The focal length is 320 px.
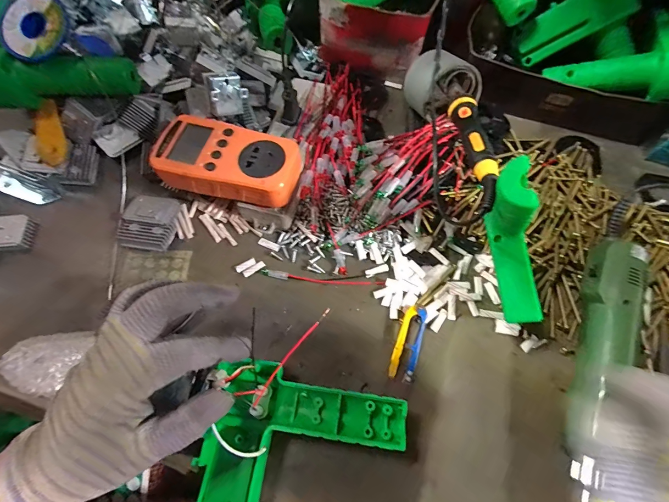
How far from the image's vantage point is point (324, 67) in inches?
15.79

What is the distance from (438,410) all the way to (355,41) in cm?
41.5

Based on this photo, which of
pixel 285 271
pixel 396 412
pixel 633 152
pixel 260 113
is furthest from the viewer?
pixel 633 152

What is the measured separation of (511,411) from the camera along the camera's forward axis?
0.274 meters

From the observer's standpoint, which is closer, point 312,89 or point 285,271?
point 285,271

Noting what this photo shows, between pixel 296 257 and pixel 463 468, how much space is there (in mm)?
228

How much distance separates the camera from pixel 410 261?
1.064 feet

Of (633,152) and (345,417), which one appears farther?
(633,152)

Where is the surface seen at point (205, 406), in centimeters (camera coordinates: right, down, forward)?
(-8.1, 9.7, 20.3)

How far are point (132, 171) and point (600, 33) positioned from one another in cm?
52.9

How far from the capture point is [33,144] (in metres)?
0.319

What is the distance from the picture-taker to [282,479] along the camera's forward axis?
0.247 meters

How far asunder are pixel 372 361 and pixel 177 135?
0.274 metres

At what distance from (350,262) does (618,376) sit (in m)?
0.211

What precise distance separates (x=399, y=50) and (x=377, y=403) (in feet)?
1.287

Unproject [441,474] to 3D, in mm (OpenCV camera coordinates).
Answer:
(84, 175, 254)

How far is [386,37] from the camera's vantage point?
38.3 cm

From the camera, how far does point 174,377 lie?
0.200 metres

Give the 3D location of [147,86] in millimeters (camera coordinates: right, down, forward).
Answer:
(-206, -182, 357)

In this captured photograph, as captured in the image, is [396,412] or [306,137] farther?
[306,137]

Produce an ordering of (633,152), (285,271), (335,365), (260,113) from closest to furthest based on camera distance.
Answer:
(335,365) < (285,271) < (260,113) < (633,152)

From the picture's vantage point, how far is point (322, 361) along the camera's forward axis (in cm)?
28.2

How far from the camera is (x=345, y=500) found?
247 mm
